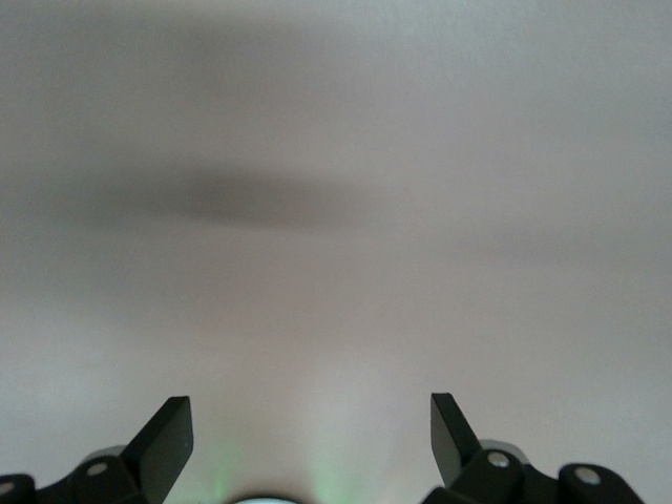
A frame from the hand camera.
Query: Please tell me the depth of the point at (159, 272) as seen from the camera.
Result: 13.6 inches.
Query: What distance is there between the point at (530, 29) and the point at (538, 222)?
Result: 5.6 inches.
Query: Is the separation between the point at (551, 414) and the camera under 10 inches?
Result: No.
